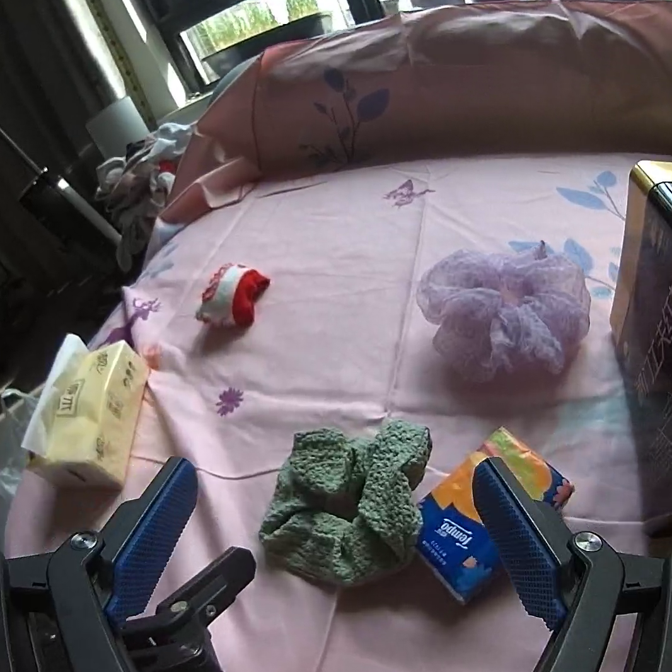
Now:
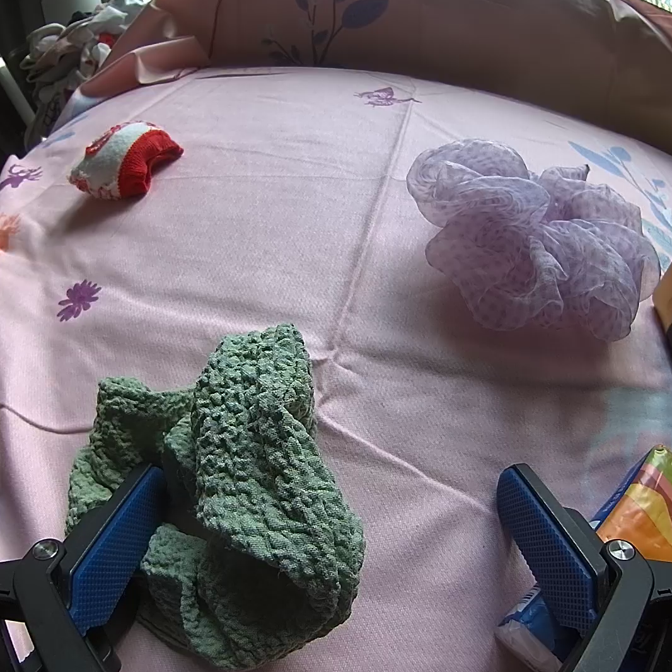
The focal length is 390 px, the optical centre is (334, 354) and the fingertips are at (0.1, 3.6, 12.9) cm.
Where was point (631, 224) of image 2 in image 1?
[570, 285]
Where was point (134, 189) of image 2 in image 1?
[245, 319]
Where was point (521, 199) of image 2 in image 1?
[481, 300]
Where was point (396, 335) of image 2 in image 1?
[423, 397]
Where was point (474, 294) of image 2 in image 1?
[460, 366]
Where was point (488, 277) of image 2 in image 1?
[467, 353]
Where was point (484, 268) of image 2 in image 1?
[464, 349]
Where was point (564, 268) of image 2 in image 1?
[511, 339]
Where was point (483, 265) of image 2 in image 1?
[463, 347]
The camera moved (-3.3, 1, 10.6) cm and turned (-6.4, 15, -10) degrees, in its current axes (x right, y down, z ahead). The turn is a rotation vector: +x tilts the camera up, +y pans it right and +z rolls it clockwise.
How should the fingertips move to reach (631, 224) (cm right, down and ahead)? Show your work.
Same point in image 1: (570, 285)
Lens distortion: too large to triangulate
Depth by eye ≈ 12.7 cm
Right of the camera ≈ 13.1 cm
Down from the camera ≈ -5.7 cm
From the fingertips = (right, down, depth) − fingertips = (13.1, -5.7, 12.7) − (0.1, 3.6, 12.9) = (13.0, -9.3, -0.2) cm
Between the fingers? no
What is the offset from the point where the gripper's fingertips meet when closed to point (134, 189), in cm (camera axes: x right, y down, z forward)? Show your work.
Same point in image 1: (245, 319)
Lens distortion: too large to triangulate
Depth by eye ≈ 19.5 cm
Right of the camera ≈ -11.9 cm
Down from the camera ≈ -9.8 cm
From the fingertips = (right, down, depth) − fingertips = (-11.9, -9.8, 19.5) − (0.1, 3.6, 12.9) = (-12.0, -13.4, 6.6) cm
Between the fingers? no
